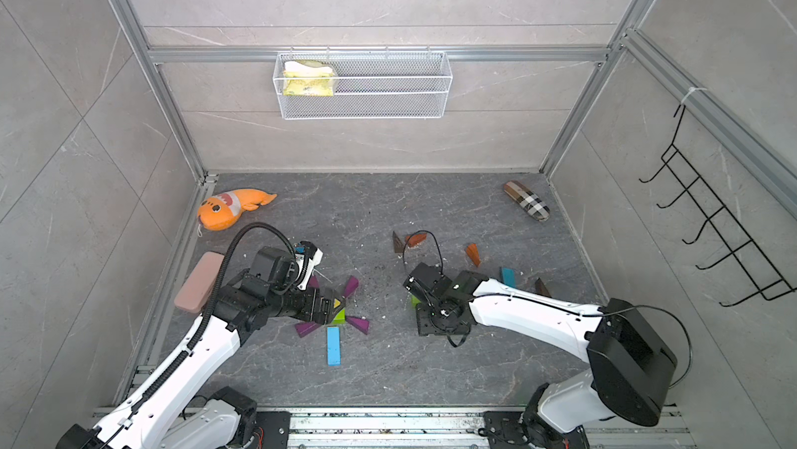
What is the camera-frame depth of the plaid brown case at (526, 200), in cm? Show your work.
True span ≈ 16.3 cm
Opposite edges: (505, 182), (548, 217)
Span in the image = √((548 - 505)² + (217 - 182)²) = 55 px
Focal length ≈ 360 px
Distance from the camera = focal length × true span / span in the image = 360 × 16.3 / 55 = 106.7 cm
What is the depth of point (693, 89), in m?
0.707
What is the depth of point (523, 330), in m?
0.538
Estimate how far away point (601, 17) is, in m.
0.887
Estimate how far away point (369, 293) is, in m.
0.952
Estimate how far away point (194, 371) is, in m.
0.469
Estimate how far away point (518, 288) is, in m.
0.958
